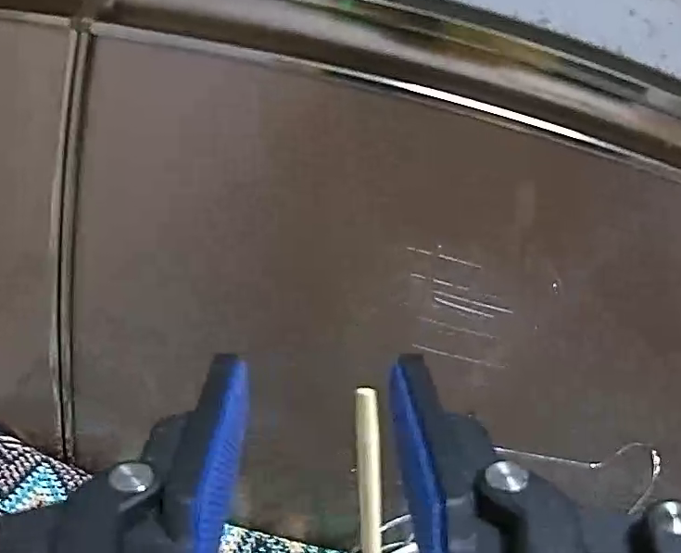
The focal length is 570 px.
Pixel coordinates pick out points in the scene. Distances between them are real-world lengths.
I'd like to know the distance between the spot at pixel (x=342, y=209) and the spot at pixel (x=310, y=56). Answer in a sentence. Taking depth into account, the spot at pixel (x=342, y=209) and the spot at pixel (x=310, y=56) are 2.5 inches apart.
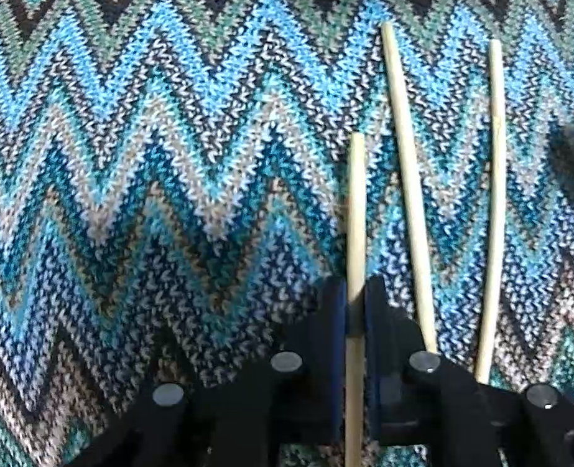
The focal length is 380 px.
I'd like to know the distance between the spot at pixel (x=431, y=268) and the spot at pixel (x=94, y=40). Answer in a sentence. Taking depth into account, the spot at pixel (x=431, y=268) and the spot at pixel (x=94, y=40) are 6.3 inches apart.
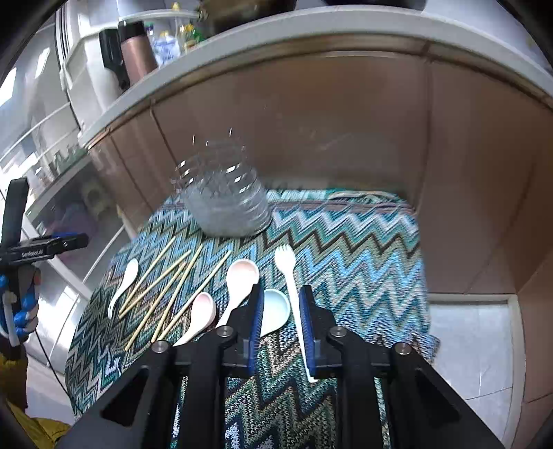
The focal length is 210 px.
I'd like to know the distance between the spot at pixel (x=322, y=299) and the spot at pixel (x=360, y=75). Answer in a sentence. Taking depth into account, the spot at pixel (x=322, y=299) and the spot at pixel (x=360, y=75) are 13.0 inches apart.
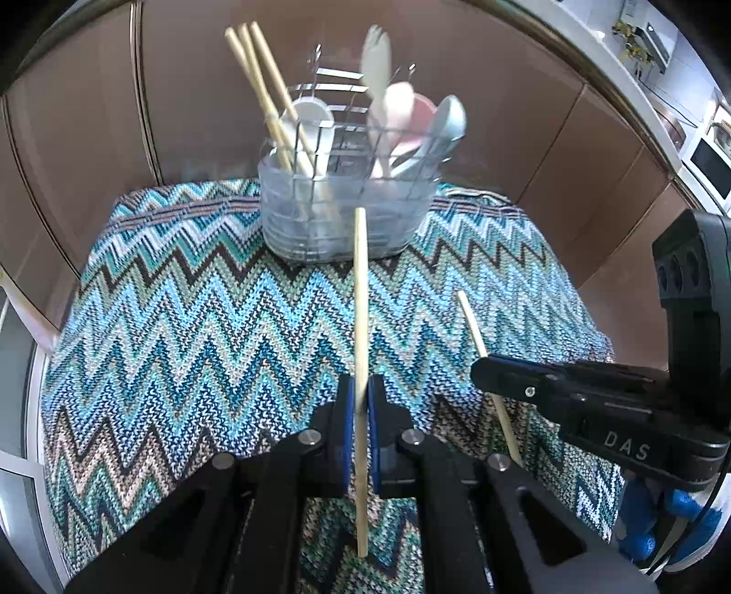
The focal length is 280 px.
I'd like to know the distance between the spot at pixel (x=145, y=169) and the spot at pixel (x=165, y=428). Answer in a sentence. Taking depth into account, the spot at pixel (x=145, y=169) and the spot at pixel (x=165, y=428) are 12.1 inches apart.
